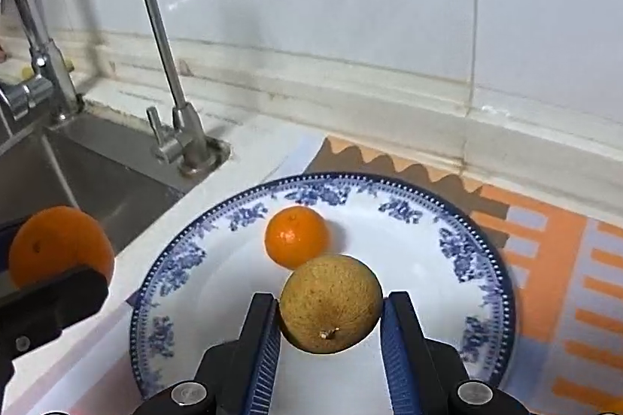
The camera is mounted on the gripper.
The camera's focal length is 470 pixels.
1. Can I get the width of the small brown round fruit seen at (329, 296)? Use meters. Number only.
0.026
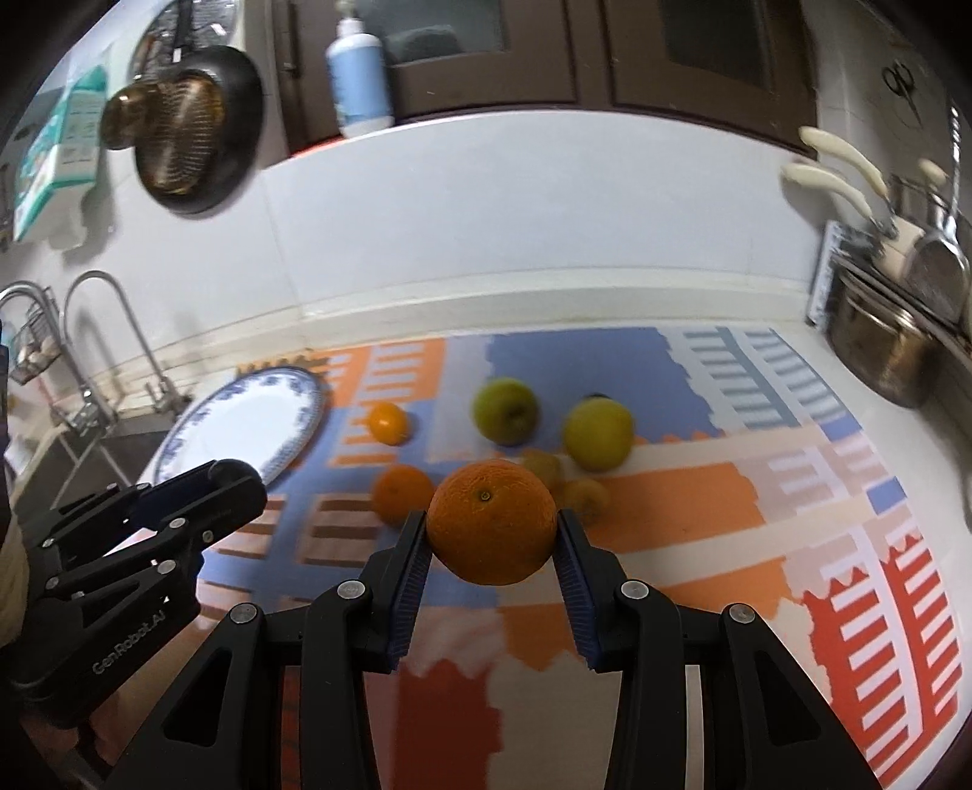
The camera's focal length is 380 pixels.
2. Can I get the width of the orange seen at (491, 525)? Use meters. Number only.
0.036
